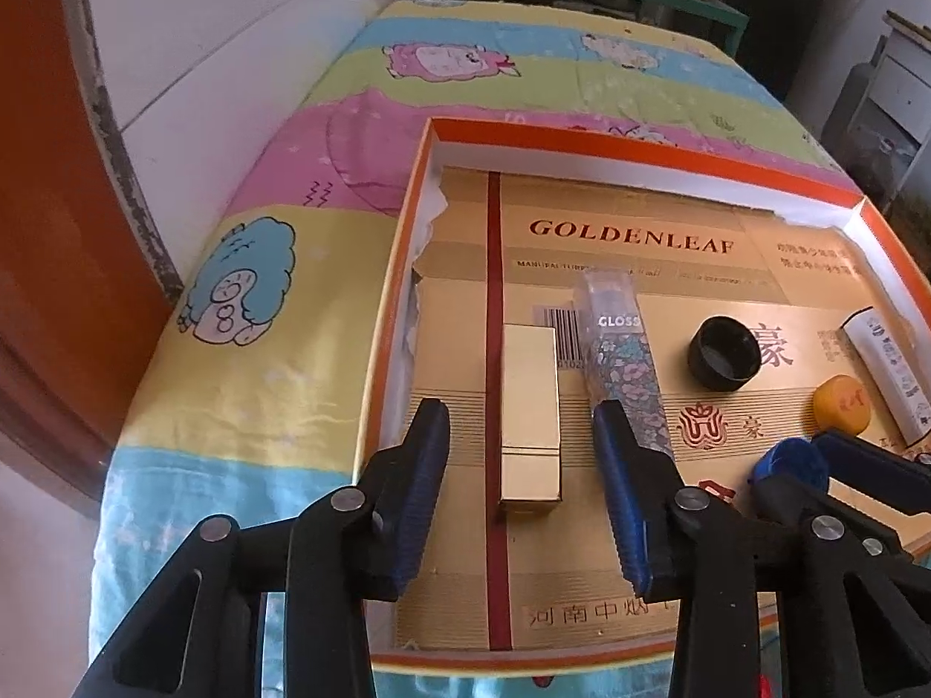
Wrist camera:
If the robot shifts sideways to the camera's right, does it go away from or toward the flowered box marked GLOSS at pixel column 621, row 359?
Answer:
toward
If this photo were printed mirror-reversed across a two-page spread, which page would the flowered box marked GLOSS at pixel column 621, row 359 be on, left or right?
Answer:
left
